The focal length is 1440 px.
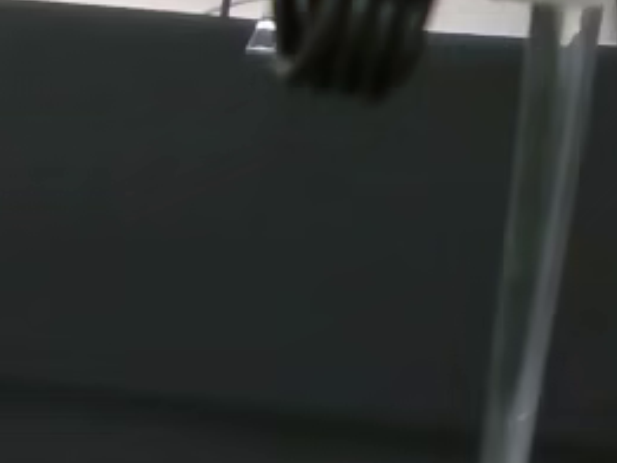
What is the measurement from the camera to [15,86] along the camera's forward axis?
797 millimetres

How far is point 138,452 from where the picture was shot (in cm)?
57.2

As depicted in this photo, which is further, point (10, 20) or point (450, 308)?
point (10, 20)

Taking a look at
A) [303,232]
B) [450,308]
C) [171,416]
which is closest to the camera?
[171,416]

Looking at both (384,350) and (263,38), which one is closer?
(384,350)

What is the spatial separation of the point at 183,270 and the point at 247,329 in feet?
0.171

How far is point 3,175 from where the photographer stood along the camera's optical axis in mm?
727

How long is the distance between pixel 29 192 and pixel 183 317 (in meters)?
0.126

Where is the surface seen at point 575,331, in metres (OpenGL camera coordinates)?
(0.115, -0.044, -0.618)

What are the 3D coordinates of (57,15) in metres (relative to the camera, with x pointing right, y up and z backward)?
(-0.146, 0.127, -0.860)

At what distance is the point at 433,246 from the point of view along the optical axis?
2.196ft

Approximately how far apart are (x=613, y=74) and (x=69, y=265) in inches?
12.58

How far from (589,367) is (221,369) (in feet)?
0.506

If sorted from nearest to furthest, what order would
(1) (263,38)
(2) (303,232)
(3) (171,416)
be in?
(3) (171,416) → (2) (303,232) → (1) (263,38)

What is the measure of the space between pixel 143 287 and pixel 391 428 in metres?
0.143

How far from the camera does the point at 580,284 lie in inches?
25.37

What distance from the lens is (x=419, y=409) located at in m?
0.583

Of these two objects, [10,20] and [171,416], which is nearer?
[171,416]

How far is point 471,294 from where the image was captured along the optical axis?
0.640 meters

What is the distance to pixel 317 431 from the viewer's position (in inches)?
22.66

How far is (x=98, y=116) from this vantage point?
30.25 inches

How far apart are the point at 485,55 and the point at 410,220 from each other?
0.544ft

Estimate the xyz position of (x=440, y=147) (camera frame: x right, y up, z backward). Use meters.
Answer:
(0.068, 0.043, -0.736)
